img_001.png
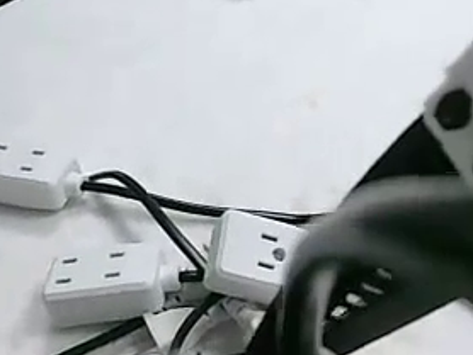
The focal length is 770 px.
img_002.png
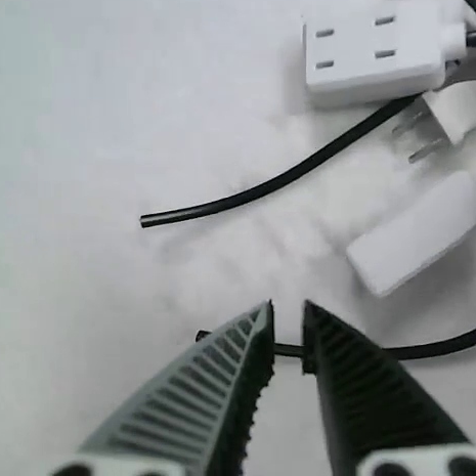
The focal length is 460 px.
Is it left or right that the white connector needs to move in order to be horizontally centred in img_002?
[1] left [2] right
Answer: 1
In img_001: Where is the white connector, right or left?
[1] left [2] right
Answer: 1
